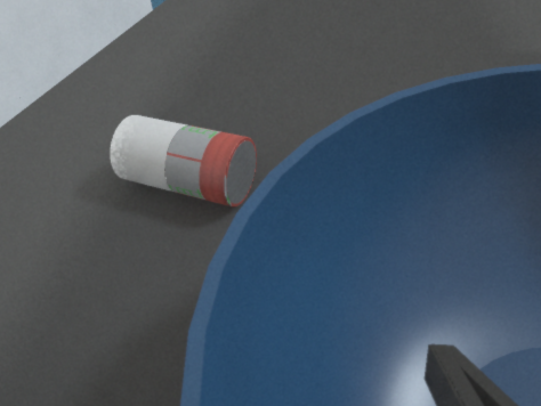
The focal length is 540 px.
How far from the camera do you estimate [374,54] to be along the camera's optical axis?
10.74 inches

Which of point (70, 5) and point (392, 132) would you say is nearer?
point (392, 132)

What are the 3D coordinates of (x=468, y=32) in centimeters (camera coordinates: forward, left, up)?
(28.0, -10.2, 8.8)

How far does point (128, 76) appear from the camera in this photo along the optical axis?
0.279 metres

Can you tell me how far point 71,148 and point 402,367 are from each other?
0.170 meters

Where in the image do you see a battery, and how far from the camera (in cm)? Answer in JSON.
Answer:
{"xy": [184, 159], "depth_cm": 18.9}

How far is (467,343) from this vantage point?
0.148m

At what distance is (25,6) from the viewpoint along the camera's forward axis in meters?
0.543

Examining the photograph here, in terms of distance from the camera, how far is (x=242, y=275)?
0.363 ft

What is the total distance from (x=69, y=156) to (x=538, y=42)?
9.04 inches

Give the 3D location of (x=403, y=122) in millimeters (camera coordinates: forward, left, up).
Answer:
(142, -35, 21)

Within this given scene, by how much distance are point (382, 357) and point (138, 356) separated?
7.1 cm

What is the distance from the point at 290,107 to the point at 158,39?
0.110 meters

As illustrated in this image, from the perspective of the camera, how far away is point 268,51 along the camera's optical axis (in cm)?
28.5

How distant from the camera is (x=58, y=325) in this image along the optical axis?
0.555ft

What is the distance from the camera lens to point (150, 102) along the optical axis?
0.260 m
